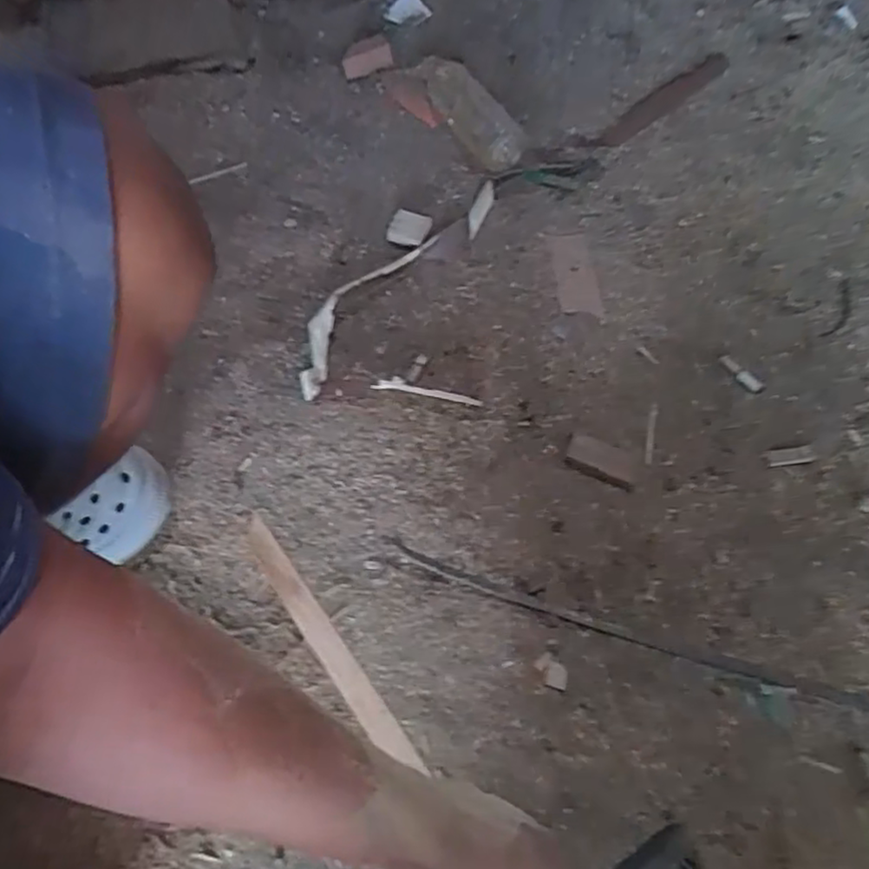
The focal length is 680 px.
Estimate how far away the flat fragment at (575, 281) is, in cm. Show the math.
Opposite edges: (565, 235), (582, 313)
True size ~ 8.8 cm
Apparent size = sqrt((582 - 565)**2 + (313 - 235)**2) = 80 px
Distance from the camera = focal length * true size / apparent size = 680 * 8.8 / 80 = 74.8 cm
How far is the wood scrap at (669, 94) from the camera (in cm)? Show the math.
Opposite edges: (596, 144), (727, 59)
True size ~ 19.4 cm
Apparent size = sqrt((727 - 596)**2 + (144 - 59)**2) = 156 px
Distance from the camera = focal length * true size / apparent size = 680 * 19.4 / 156 = 84.6 cm
